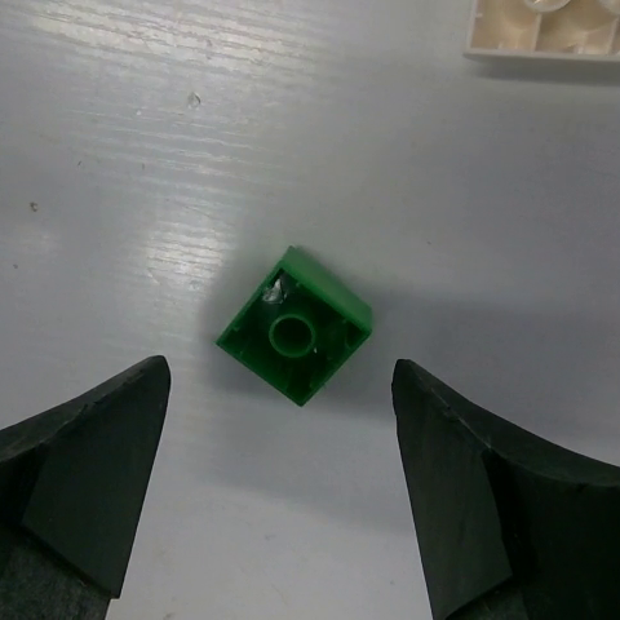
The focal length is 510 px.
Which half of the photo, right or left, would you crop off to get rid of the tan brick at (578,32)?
right
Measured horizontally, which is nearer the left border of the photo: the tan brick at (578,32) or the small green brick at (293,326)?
the small green brick
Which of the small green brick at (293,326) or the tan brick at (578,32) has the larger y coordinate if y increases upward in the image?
the tan brick
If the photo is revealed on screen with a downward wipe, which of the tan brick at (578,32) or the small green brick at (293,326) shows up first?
the tan brick
